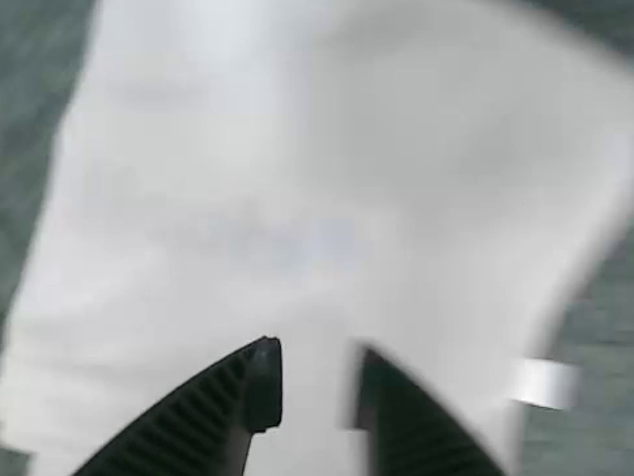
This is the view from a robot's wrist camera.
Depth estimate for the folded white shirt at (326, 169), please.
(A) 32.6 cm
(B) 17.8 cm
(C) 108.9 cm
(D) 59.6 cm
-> (B) 17.8 cm
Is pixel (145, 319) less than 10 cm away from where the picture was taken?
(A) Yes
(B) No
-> (B) No
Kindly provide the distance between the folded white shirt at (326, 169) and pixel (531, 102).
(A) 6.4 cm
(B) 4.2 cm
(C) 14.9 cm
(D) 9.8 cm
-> (A) 6.4 cm
